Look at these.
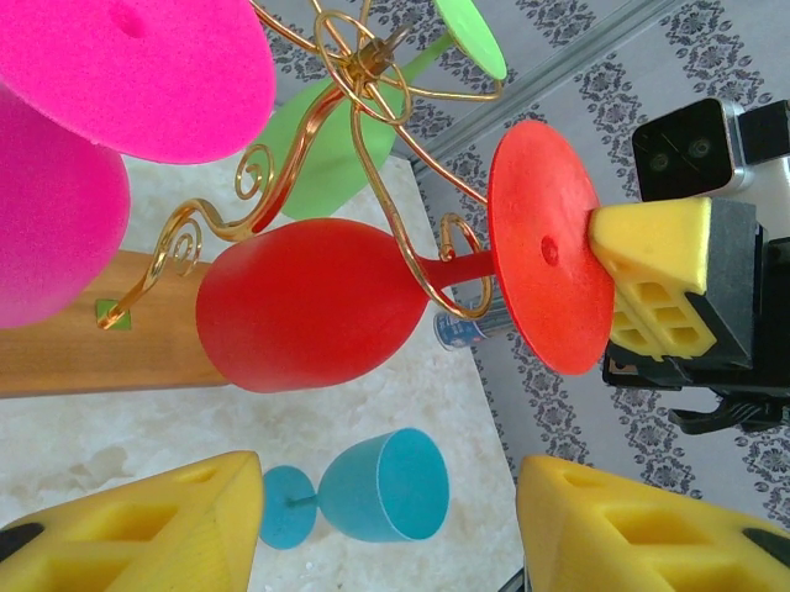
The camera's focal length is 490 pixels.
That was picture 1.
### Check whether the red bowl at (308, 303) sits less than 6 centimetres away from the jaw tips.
No

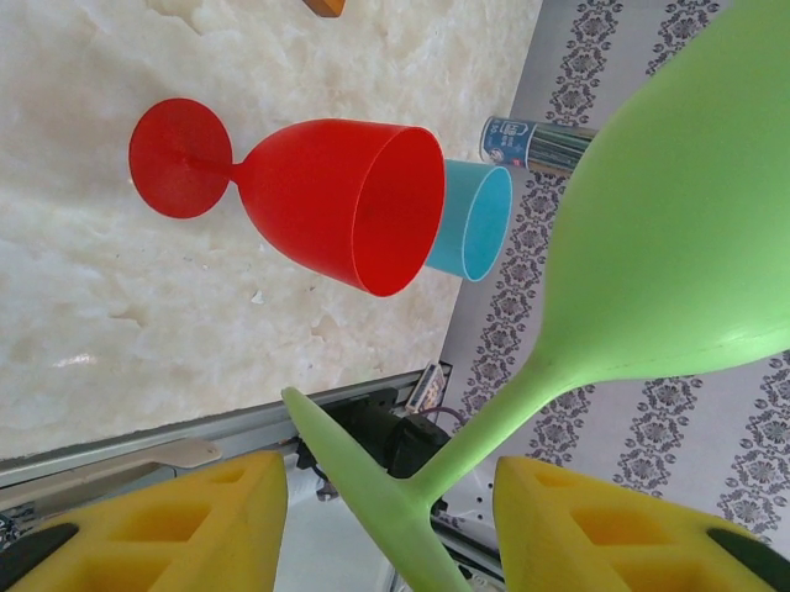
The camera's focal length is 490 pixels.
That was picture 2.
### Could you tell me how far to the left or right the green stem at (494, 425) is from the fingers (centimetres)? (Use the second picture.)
2.3 to the right

